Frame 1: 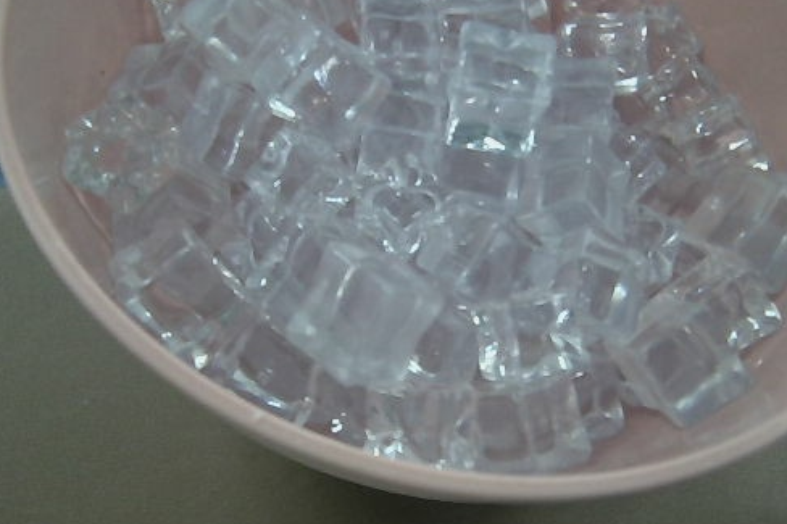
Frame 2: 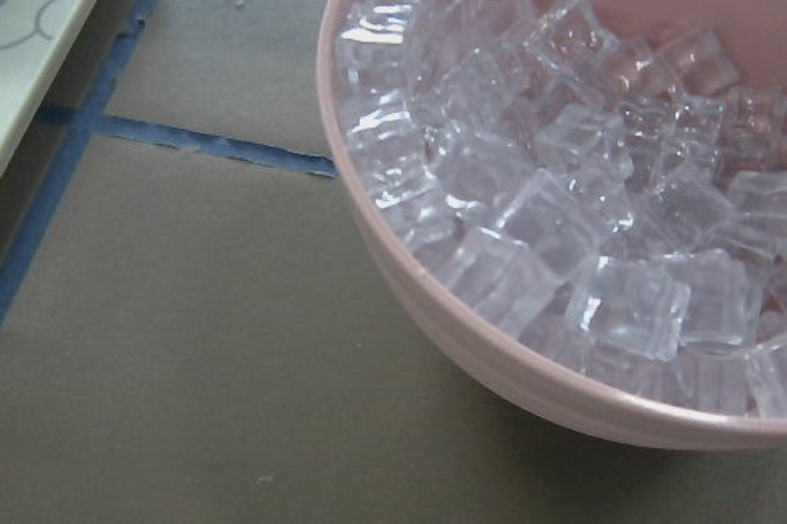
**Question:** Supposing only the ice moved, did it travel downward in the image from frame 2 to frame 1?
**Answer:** no

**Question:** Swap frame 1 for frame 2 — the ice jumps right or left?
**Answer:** right

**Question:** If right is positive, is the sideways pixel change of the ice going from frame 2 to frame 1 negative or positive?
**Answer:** negative

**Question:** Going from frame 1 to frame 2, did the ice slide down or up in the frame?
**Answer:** down

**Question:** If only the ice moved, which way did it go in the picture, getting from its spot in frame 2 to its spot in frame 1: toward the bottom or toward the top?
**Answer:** toward the top

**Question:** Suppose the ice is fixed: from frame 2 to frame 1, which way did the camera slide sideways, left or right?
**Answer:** right

